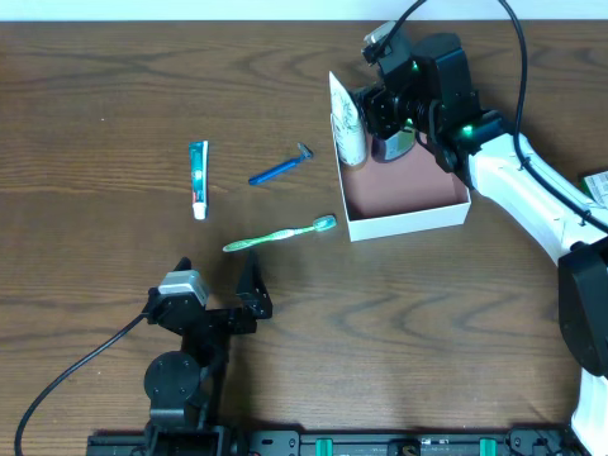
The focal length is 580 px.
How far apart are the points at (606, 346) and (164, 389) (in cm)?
42.7
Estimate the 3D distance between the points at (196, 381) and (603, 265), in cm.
40.8
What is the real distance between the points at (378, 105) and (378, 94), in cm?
1.4
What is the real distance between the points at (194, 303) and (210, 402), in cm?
11.8
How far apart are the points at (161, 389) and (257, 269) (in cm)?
20.5
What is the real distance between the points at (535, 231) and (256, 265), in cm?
36.1
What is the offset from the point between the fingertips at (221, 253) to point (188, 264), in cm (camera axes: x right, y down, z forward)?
-4.6, 1.4, 0.7
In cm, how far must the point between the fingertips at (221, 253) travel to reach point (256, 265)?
5.4
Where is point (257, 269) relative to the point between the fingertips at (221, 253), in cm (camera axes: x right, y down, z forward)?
5.2, 1.9, -1.6
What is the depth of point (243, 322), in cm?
70.2
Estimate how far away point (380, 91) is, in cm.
75.2
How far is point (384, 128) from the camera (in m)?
0.773
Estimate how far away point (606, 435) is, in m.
0.627
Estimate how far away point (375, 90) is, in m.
0.761
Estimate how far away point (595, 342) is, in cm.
49.0
